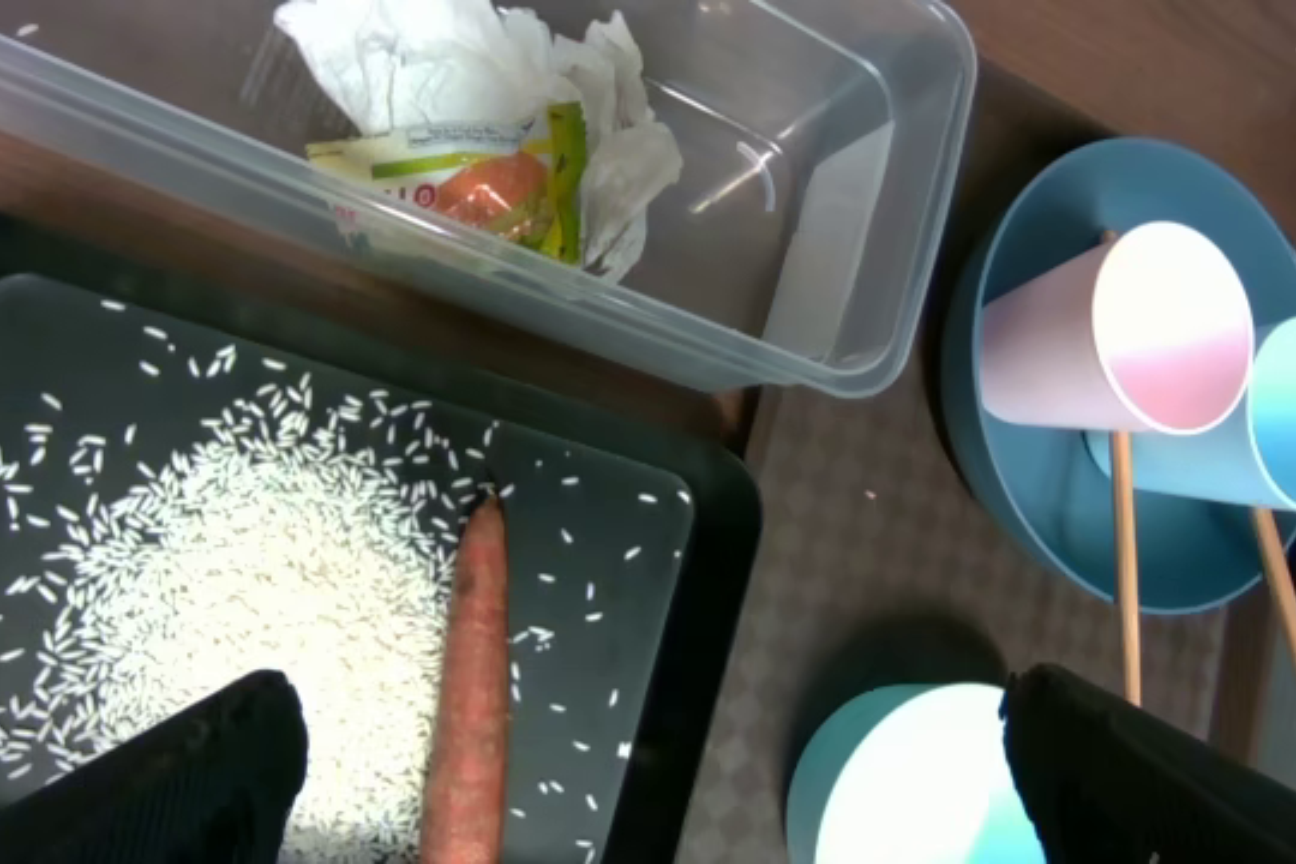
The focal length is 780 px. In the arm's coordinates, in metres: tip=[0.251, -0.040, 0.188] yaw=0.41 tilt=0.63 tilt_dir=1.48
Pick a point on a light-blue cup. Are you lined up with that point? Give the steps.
Light-blue cup: at (1285, 457)
Going straight down, the gripper lands at: (470, 574)
Gap right in the picture ~ 0.318 m
Gap up in the picture ~ 0.046 m
Picture right, in the arm's axes = (cos(yaw), sin(yaw)) = (cos(0.41), sin(0.41)) = (0.917, 0.399)
Picture up, in the arm's axes = (-sin(yaw), cos(yaw)) = (-0.399, 0.917)
Move = gap right * picture right + gap up * picture up = 0.318 * (0.917, 0.399) + 0.046 * (-0.399, 0.917) = (0.273, 0.169) m
Target = tip + move = (0.251, -0.040) + (0.273, 0.169) = (0.524, 0.129) m
Distance to move = sqrt(0.273**2 + 0.169**2) = 0.321 m
Lined up (within 0.02 m)? 0.321 >= 0.02, so no
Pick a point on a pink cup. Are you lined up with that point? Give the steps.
Pink cup: at (1162, 332)
Going straight down, the gripper lands at: (470, 574)
Gap right in the picture ~ 0.253 m
Gap up in the picture ~ 0.093 m
Picture right, in the arm's axes = (cos(yaw), sin(yaw)) = (cos(0.41), sin(0.41)) = (0.917, 0.399)
Picture up, in the arm's axes = (-sin(yaw), cos(yaw)) = (-0.399, 0.917)
Move = gap right * picture right + gap up * picture up = 0.253 * (0.917, 0.399) + 0.093 * (-0.399, 0.917) = (0.195, 0.186) m
Target = tip + move = (0.251, -0.040) + (0.195, 0.186) = (0.446, 0.146) m
Distance to move = sqrt(0.195**2 + 0.186**2) = 0.269 m
Lined up (within 0.02 m)? 0.269 >= 0.02, so no
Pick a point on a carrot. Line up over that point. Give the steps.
Carrot: at (464, 790)
Going straight down, the gripper lands at: (470, 574)
Gap right in the picture ~ -0.001 m
Gap up in the picture ~ -0.069 m
Picture right, in the arm's axes = (cos(yaw), sin(yaw)) = (cos(0.41), sin(0.41)) = (0.917, 0.399)
Picture up, in the arm's axes = (-sin(yaw), cos(yaw)) = (-0.399, 0.917)
Move = gap right * picture right + gap up * picture up = -0.001 * (0.917, 0.399) + (-0.069) * (-0.399, 0.917) = (0.027, -0.064) m
Target = tip + move = (0.251, -0.040) + (0.027, -0.064) = (0.278, -0.104) m
Distance to move = sqrt(0.027**2 + (-0.064)**2) = 0.069 m
Already lined up (within 0.02 m)? 0.069 >= 0.02, so no
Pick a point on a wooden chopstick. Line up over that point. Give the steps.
Wooden chopstick: at (1275, 565)
Going straight down, the gripper lands at: (470, 574)
Gap right in the picture ~ 0.328 m
Gap up in the picture ~ 0.001 m
Picture right, in the arm's axes = (cos(yaw), sin(yaw)) = (cos(0.41), sin(0.41)) = (0.917, 0.399)
Picture up, in the arm's axes = (-sin(yaw), cos(yaw)) = (-0.399, 0.917)
Move = gap right * picture right + gap up * picture up = 0.328 * (0.917, 0.399) + 0.001 * (-0.399, 0.917) = (0.300, 0.132) m
Target = tip + move = (0.251, -0.040) + (0.300, 0.132) = (0.551, 0.092) m
Distance to move = sqrt(0.300**2 + 0.132**2) = 0.328 m
Already lined up (within 0.02 m)? 0.328 >= 0.02, so no
